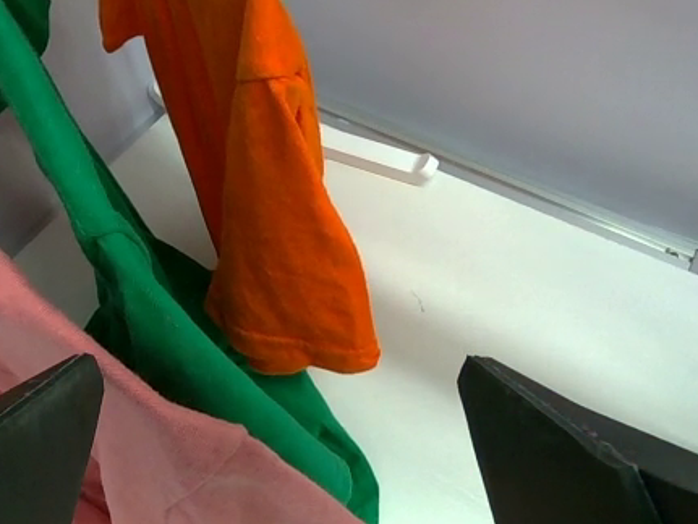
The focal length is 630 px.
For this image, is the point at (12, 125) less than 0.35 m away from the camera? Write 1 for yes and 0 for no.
0

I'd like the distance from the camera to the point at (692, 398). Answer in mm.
583 mm

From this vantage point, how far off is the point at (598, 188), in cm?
74.2 cm

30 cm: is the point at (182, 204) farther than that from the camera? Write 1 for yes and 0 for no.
1

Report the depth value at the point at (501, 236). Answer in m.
0.686 m

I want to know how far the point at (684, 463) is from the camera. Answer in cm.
8.7 cm

